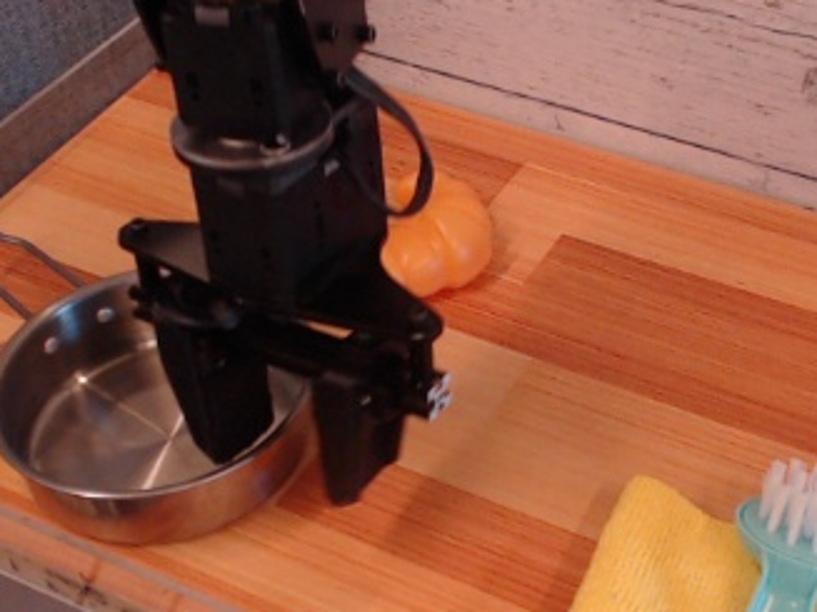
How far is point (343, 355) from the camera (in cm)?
39.6
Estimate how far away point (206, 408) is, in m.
0.430
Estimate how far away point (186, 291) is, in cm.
41.7
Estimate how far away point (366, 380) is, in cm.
39.4
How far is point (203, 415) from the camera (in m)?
0.432
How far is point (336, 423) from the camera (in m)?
0.400
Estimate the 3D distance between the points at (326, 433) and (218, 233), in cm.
6.0
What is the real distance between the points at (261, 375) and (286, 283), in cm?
6.9
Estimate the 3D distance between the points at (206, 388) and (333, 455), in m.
0.046
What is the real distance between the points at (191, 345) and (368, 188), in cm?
6.6
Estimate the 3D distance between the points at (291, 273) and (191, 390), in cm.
6.2
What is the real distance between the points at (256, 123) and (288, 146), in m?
0.009
